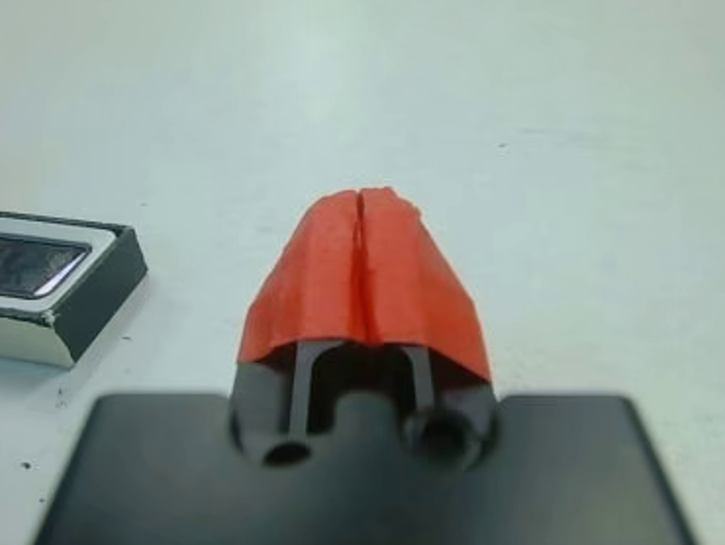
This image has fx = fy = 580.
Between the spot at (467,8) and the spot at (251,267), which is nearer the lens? The spot at (251,267)
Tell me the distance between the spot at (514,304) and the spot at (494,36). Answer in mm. 298 mm
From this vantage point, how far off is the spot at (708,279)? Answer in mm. 205 mm
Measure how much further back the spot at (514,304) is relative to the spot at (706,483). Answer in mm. 53 mm
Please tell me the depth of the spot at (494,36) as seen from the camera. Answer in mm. 427 mm
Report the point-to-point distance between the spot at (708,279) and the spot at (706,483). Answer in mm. 86 mm
